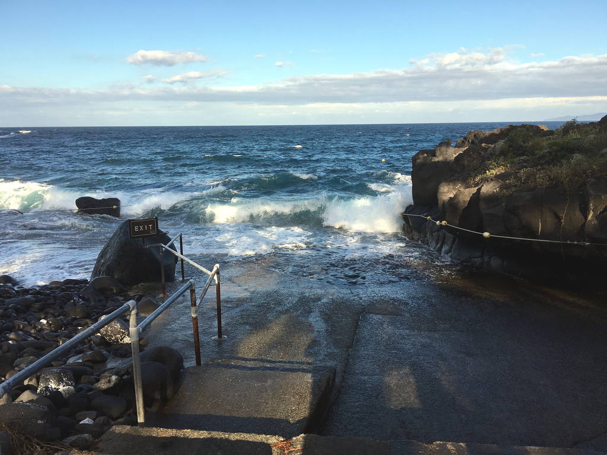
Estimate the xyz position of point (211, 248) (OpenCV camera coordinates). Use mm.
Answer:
(-2635, 605, 12516)

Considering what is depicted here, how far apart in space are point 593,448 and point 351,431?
219 centimetres

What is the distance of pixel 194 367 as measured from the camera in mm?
4680

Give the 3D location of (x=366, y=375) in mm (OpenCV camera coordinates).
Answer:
(758, 1793, 5273)

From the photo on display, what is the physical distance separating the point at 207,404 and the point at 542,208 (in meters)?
7.47

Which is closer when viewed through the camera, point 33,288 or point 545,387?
point 545,387

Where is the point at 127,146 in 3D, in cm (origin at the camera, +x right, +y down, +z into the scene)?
(-2326, -1067, 5738)

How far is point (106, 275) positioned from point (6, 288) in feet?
5.90

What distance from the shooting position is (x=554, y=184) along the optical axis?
338 inches

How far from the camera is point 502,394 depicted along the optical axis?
15.9 feet

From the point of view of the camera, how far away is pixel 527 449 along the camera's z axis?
3.26 meters

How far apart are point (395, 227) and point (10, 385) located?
13.4 meters

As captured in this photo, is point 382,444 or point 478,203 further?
point 478,203

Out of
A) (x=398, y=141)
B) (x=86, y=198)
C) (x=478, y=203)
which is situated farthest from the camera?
(x=398, y=141)

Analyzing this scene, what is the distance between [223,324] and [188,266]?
4488 millimetres

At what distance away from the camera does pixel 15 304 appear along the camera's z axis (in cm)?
752

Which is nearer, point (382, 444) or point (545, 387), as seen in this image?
point (382, 444)

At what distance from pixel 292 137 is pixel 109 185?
5475cm

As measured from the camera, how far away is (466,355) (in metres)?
5.84

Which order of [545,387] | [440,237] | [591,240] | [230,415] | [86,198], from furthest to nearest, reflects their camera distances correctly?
1. [86,198]
2. [440,237]
3. [591,240]
4. [545,387]
5. [230,415]

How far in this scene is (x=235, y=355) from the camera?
5.65 metres

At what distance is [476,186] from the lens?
10.2 metres

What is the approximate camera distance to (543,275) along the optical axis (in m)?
8.91
